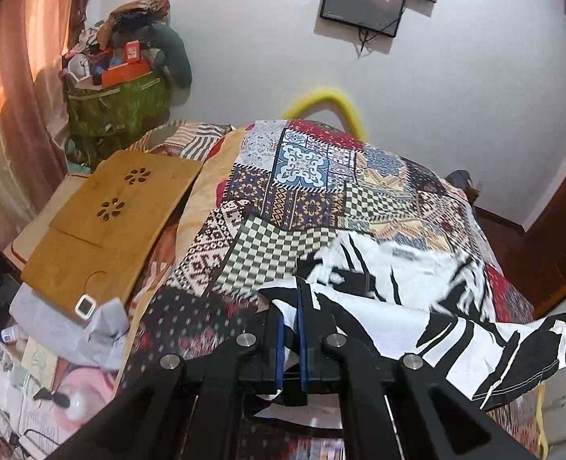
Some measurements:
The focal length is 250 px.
Depth reading at the point at column 212, row 82? Spell it out.
One hundred twenty-five centimetres
Locate the wooden lap tray with one point.
column 105, row 228
Point to the patchwork quilt.
column 302, row 180
What distance separates the point at column 489, row 314 from the camera? Spell it out.
Thirty-one centimetres
